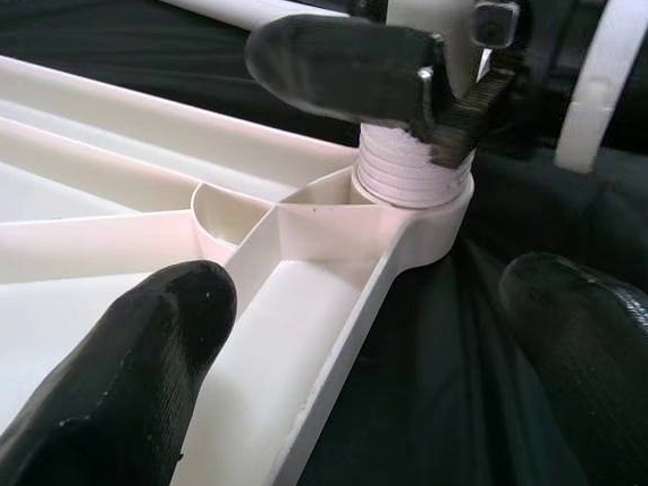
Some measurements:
[request] Which lies at the greater depth: pixel (623, 31) or pixel (378, 212)?
[reply] Pixel (378, 212)
[request] Next, the distance between pixel (188, 412) and pixel (430, 418). Spell it out.
[reply] One hundred ten millimetres
[request] Let me know the depth of pixel (430, 418). Spell it out.
[reply] One hundred sixty-four millimetres
